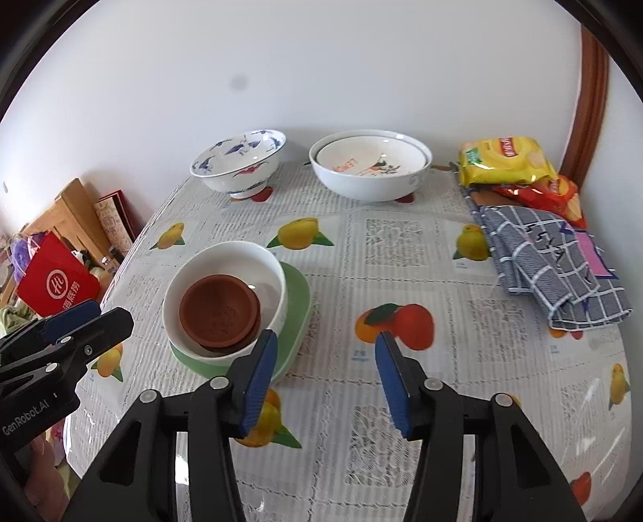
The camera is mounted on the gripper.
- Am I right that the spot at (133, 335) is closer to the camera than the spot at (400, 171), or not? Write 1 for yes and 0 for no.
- 1
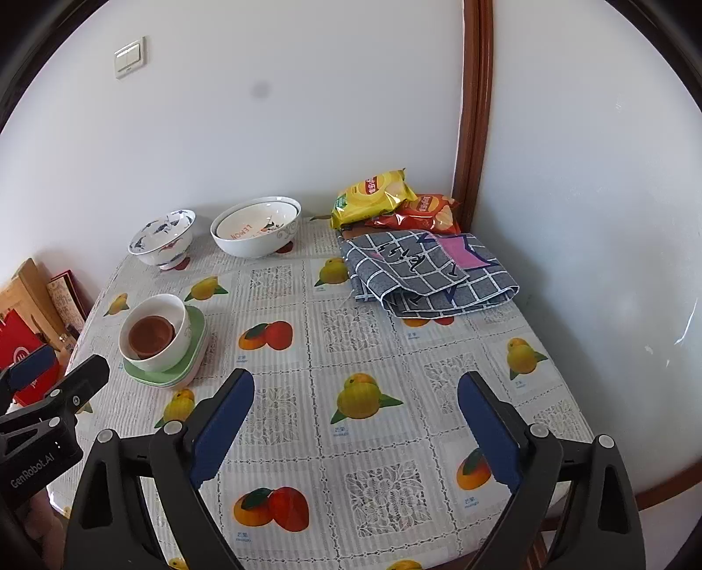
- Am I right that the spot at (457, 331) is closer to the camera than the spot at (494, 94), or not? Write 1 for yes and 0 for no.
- 1
